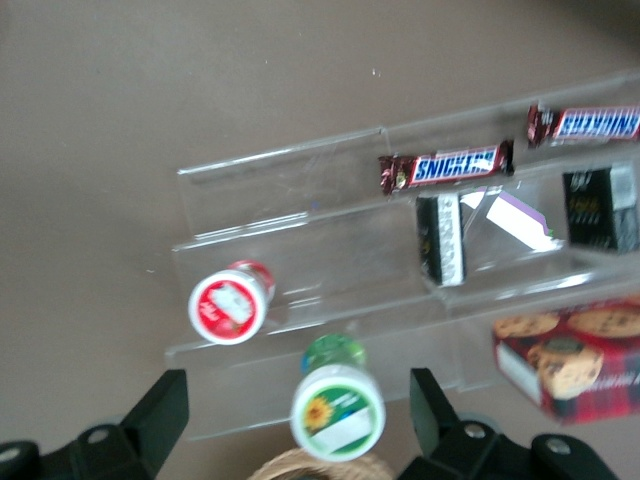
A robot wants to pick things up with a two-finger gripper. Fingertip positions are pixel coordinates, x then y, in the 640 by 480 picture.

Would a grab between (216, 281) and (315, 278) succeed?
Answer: No

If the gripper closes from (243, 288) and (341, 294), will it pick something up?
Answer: No

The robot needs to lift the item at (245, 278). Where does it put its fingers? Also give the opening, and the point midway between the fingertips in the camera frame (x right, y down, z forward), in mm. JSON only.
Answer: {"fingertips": [[199, 267], [271, 331]], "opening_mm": 78, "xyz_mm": [-72, 48, 313]}

